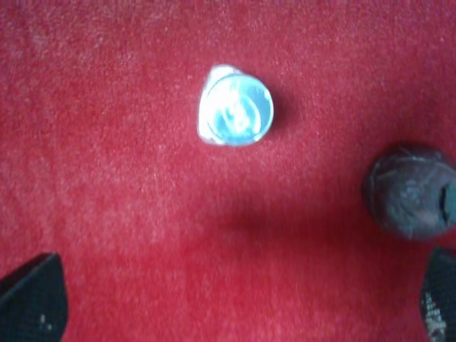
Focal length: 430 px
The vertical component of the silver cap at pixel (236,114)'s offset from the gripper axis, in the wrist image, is 2.6 centimetres up.
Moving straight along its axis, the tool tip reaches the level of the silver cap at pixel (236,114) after 8.3 centimetres.
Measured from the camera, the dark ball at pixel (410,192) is 24.4 centimetres away.
